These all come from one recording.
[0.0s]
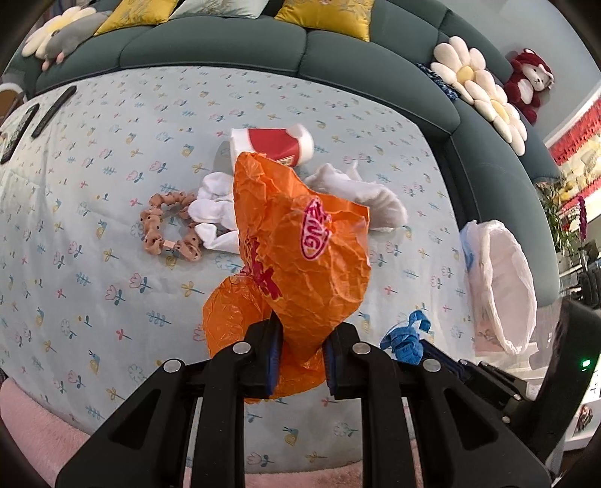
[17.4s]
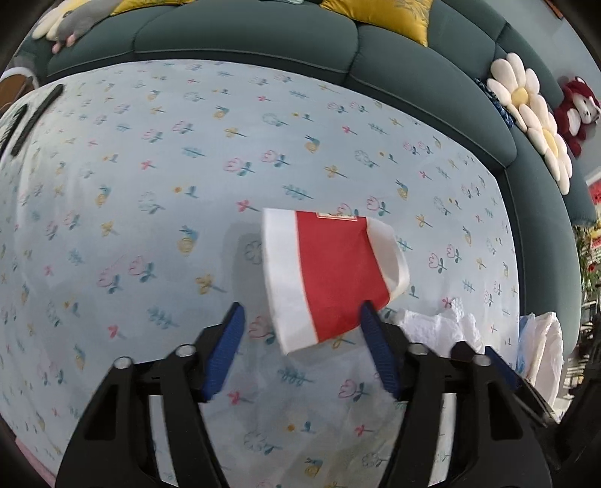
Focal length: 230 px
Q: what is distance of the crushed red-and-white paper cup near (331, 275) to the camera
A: 12.7 cm
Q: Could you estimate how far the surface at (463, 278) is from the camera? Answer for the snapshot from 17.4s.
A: 19.2 cm
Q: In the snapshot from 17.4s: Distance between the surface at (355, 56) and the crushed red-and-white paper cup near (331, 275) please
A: 63.0 cm
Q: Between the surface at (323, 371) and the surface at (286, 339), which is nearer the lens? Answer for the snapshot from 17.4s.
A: the surface at (286, 339)
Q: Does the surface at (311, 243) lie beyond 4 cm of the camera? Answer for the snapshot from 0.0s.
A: yes
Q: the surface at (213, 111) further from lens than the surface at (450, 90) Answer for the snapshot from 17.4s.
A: no
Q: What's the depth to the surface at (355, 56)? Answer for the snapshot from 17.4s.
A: 45.7 cm
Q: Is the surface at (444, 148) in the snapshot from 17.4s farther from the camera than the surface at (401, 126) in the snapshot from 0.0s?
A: no
